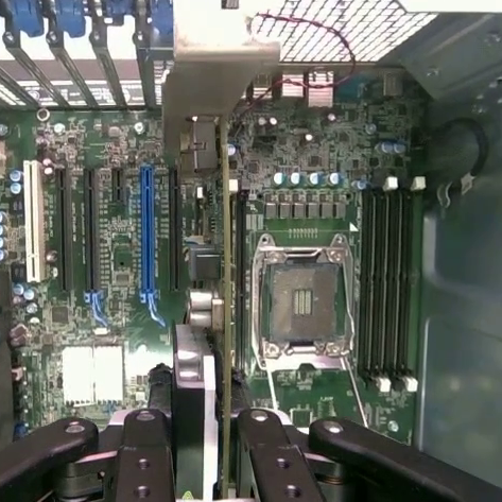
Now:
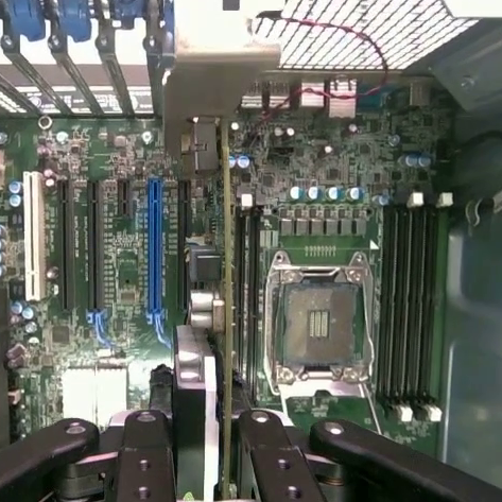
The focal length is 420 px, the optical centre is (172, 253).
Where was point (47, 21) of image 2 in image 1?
[45, 19]
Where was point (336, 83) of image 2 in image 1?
[315, 74]
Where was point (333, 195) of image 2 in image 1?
[314, 180]
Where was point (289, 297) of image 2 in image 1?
[274, 277]
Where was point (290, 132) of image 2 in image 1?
[273, 121]
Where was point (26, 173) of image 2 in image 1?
[26, 162]
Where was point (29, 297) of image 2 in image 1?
[30, 279]
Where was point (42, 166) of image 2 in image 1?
[41, 155]
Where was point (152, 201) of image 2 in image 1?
[144, 187]
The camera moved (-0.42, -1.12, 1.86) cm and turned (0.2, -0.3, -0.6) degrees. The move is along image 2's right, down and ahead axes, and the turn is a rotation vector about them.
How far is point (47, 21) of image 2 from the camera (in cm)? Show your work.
Same point in image 1: (45, 19)
Lens distortion: small
With the camera's turn undone = (45, 19) rotated by (-0.2, 0.3, 0.6) degrees = (50, 20)
Shift in x = 50 − 47 = 3 px, too small to triangulate
Depth by eye ≈ 16.8 cm
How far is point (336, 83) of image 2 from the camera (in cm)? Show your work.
Same point in image 1: (315, 74)
Lens distortion: small
With the camera's turn undone = (315, 74) rotated by (-0.2, 0.3, 0.6) degrees = (319, 77)
Shift in x = 319 − 336 = -17 px
Pixels from centre = 319 − 172 = 147 px
Depth = (focal length × move right − pixels from centre × move ahead) / shift = (420 × (-0.42) − 147 × 1.86) / (-17) = (-176.4 − 273.42) / (-17) = -449.82 / (-17) = 26.5 cm
